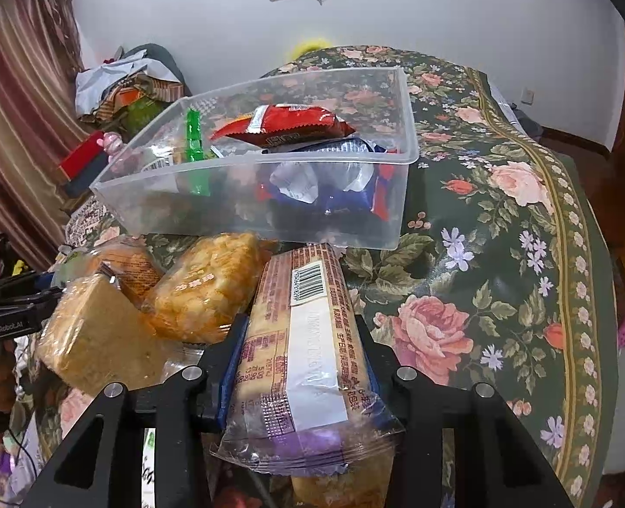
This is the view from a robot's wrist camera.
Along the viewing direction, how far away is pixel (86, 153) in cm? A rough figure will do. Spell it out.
Seventy-nine centimetres.

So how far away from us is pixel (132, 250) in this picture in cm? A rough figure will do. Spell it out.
Sixteen centimetres.

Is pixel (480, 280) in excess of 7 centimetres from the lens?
Yes.

